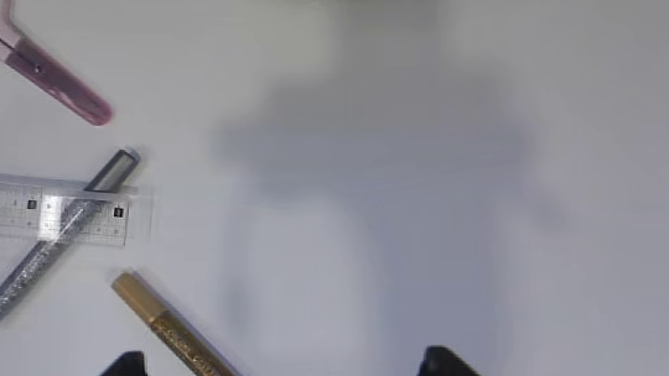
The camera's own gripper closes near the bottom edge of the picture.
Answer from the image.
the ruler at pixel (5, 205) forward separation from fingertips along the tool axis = 8.9 in
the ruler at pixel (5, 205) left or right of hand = left
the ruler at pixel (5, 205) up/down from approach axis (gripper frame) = 2.1 in down
